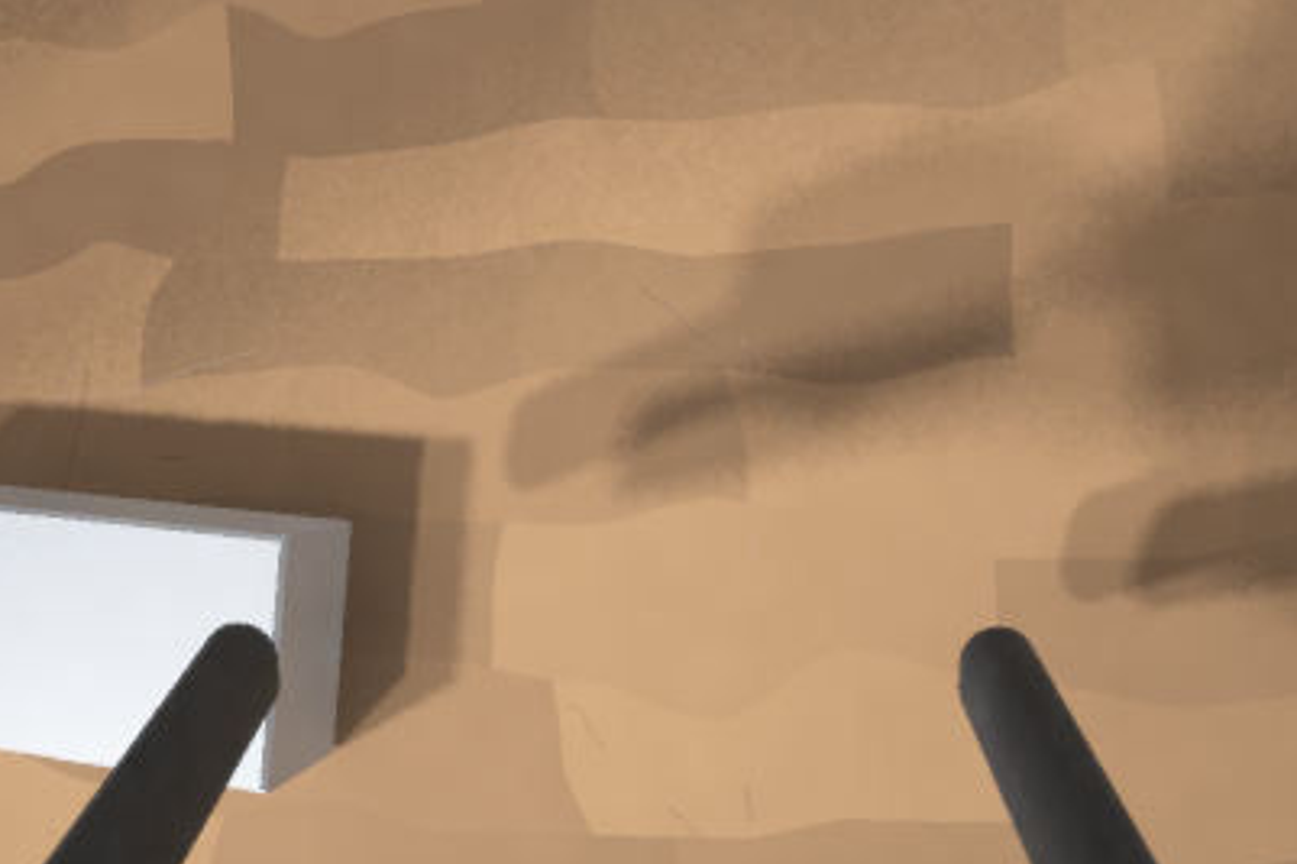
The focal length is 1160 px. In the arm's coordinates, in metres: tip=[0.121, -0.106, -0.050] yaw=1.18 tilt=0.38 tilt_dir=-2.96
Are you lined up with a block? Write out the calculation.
Block: pixel (72, 616)
Spot straight below the gripper: (666, 622)
Gap right in the image ≈ -0.099 m
Gap up in the image ≈ 0.000 m
Image right, in the arm's axes = (cos(yaw), sin(yaw)) = (cos(1.18), sin(1.18)) = (0.381, 0.925)
Image up, in the arm's axes = (-sin(yaw), cos(yaw)) = (-0.925, 0.381)
Move = gap right × image right + gap up × image up = -0.099 × (0.381, 0.925) + 0.000 × (-0.925, 0.381) = (-0.038, -0.092) m
Goal = tip + move = (0.121, -0.106) + (-0.038, -0.092) = (0.083, -0.198) m
Length of the move = √((-0.038)² + (-0.092)²) = 0.100 m
Lined up (within 0.02 m)? 0.100 ≥ 0.02, so no
